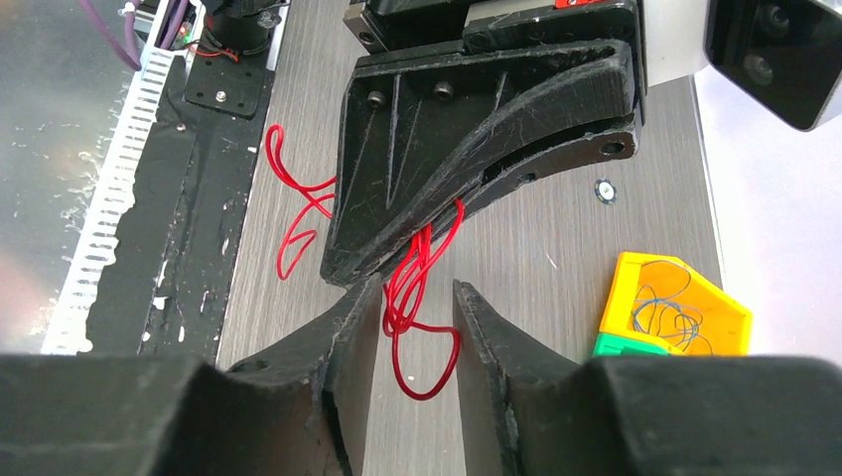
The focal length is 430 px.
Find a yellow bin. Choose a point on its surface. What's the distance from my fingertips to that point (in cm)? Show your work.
Where the fingertips would meet: pixel (414, 288), depth ≈ 14.9 cm
Yellow bin: pixel (658, 285), depth ≈ 57.7 cm
Forward = object depth - fingertip depth = 57.7 - 14.9 = 42.8 cm
Right of the fingertips ≈ 32.2 cm
Down from the fingertips ≈ 4.5 cm
Distance = sqrt(forward^2 + right^2 + down^2) = sqrt(42.8^2 + 32.2^2 + 4.5^2) = 53.7 cm
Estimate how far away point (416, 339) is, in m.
0.47
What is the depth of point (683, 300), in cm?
58.0
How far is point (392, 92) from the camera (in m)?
0.16
